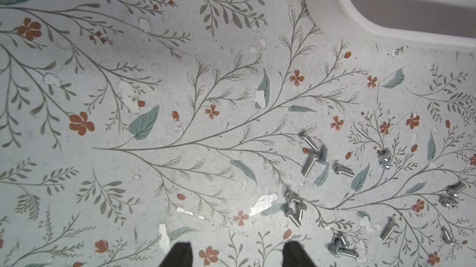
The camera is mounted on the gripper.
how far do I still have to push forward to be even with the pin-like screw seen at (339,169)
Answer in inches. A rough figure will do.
5
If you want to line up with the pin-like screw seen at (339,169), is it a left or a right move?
right
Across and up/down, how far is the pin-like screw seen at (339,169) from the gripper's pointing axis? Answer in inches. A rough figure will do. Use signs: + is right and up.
(4, -2)
